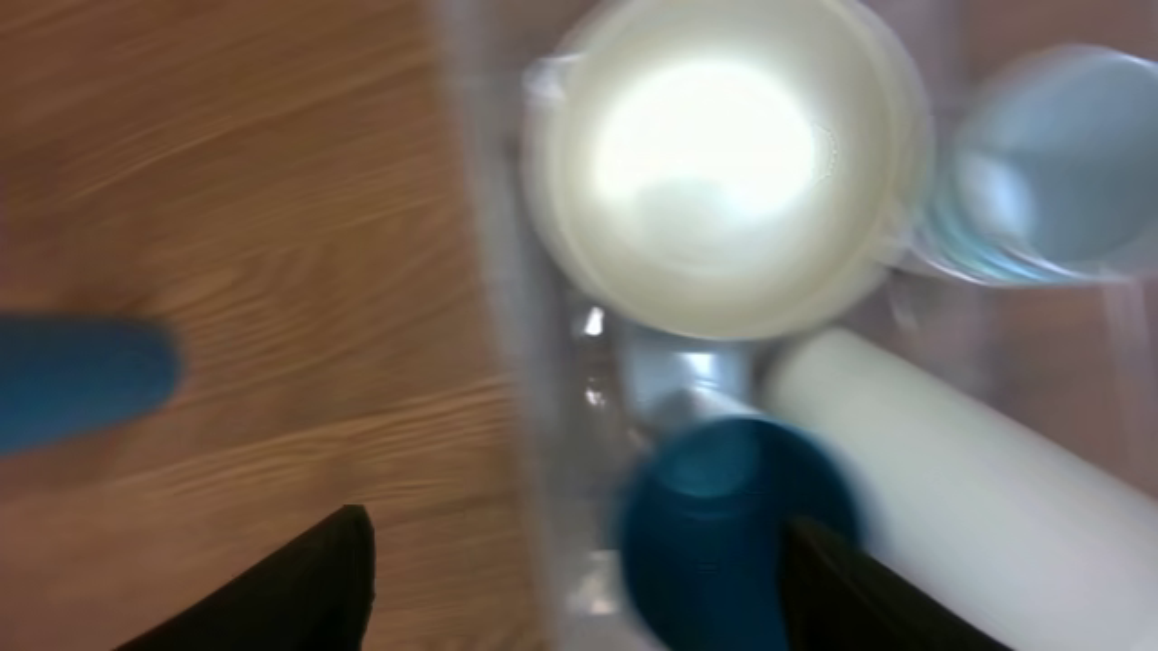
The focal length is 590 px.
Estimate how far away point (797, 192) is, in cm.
32.3
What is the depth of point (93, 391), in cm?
33.9
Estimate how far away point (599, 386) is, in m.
0.376
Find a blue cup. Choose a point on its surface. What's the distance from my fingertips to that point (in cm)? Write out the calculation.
Where the fingertips would meet: at (575, 535), depth ≈ 9.5 cm
Blue cup: at (91, 367), depth ≈ 33.6 cm
Forward = object depth − fingertip depth = 33.6 − 9.5 = 24.1 cm
Right of the fingertips ≈ -28.3 cm
Down from the fingertips ≈ -1.0 cm
Total distance = √(forward² + right² + down²) = √(24.1² + (-28.3)² + (-1.0)²) = 37.2 cm
